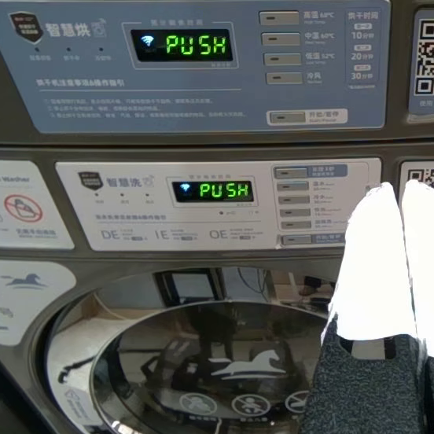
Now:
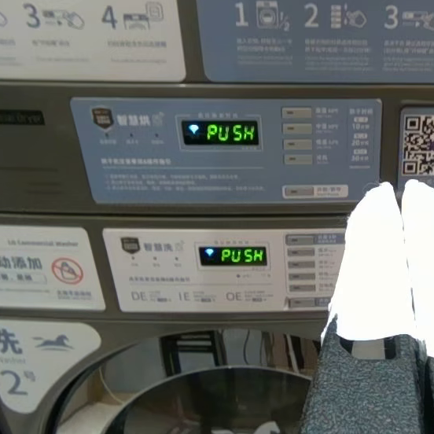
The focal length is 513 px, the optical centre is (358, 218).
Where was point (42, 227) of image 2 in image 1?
out of view
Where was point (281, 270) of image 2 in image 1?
[271, 206]
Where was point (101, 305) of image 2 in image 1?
[68, 244]
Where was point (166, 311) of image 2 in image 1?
[143, 250]
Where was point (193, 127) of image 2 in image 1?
[147, 38]
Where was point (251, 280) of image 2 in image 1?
[236, 217]
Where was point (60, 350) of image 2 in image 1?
[33, 288]
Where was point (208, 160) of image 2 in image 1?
[171, 81]
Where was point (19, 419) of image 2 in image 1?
[5, 350]
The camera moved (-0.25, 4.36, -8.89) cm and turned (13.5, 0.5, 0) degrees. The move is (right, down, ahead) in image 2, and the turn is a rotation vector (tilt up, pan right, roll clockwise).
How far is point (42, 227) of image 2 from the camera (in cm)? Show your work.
Match in image 1: out of view, so can't triangulate
Depth ≈ 51.8 cm
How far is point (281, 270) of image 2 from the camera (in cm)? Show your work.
Match in image 1: (271, 206)
Lens distortion: small
With the camera's turn undone = (271, 206) rotated by (-13.5, -0.5, 0) degrees = (264, 329)
Shift in y = 329 - 270 = 59 px
Pixels from centre = 329 - 218 = 111 px
Depth = (focal length · move down - pixels from centre · move ahead) / shift = (513 · 4.36 - 111 · (-8.89)) / 59 = (2236.68 - (-986.79)) / 59 = 3223.47 / 59 = 54.6 cm
